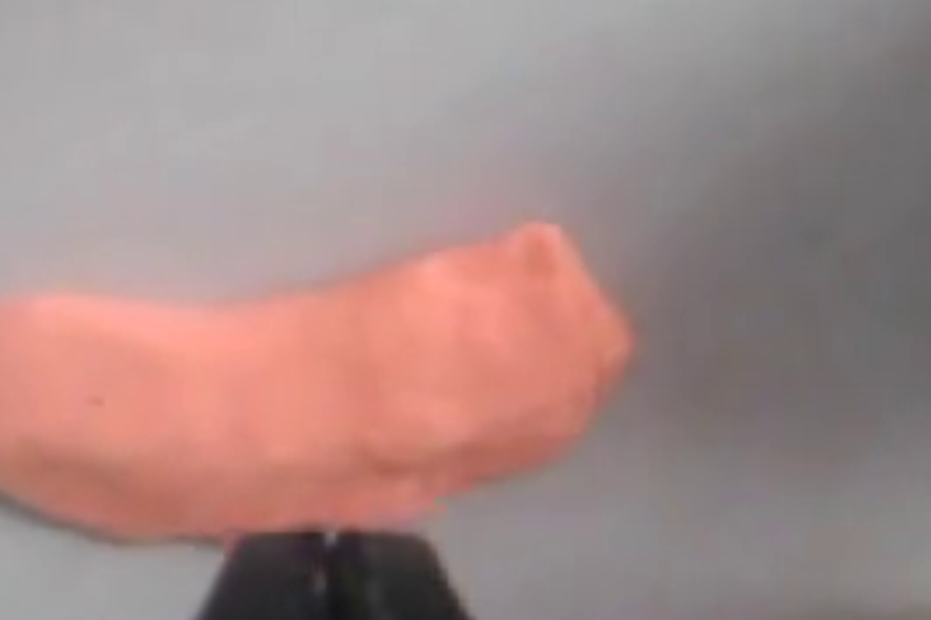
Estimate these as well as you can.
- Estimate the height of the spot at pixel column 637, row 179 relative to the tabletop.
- It's 0.0 cm up.
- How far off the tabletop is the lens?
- The camera is at 22.2 cm.
